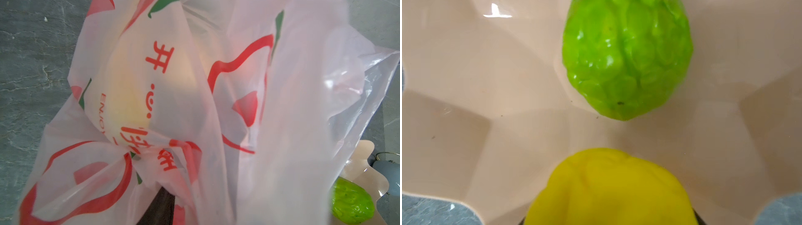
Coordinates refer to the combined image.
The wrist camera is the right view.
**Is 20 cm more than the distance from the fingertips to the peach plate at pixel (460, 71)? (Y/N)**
Y

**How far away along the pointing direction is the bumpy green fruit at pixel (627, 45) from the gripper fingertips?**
approx. 3.1 cm

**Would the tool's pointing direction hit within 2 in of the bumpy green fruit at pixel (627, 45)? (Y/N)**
N

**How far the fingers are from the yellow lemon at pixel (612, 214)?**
approx. 3.2 cm

